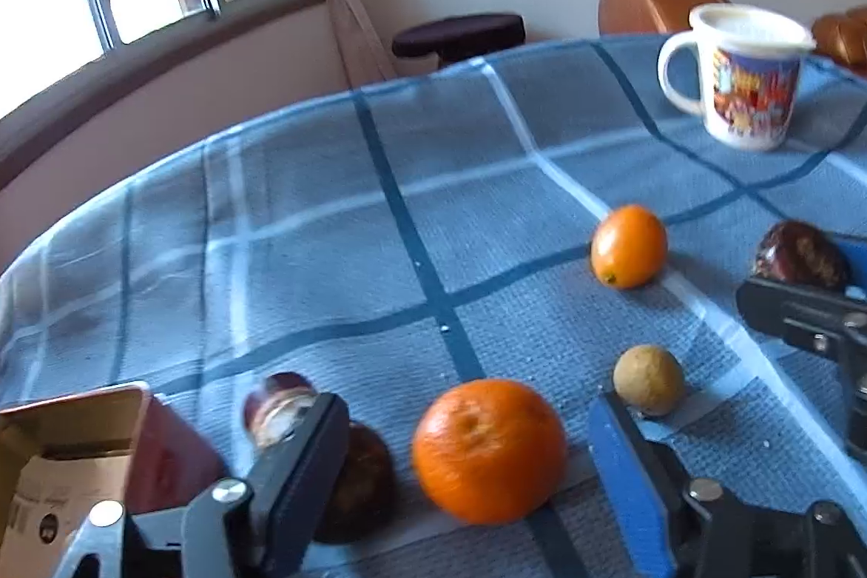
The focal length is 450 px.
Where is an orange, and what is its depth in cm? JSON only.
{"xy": [489, 444], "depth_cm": 12.1}
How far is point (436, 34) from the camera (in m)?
1.740
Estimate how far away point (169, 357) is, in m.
0.217
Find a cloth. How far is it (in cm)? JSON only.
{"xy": [390, 243], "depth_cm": 25.8}
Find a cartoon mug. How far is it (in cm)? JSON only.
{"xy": [752, 49], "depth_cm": 22.9}
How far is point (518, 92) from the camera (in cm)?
32.2
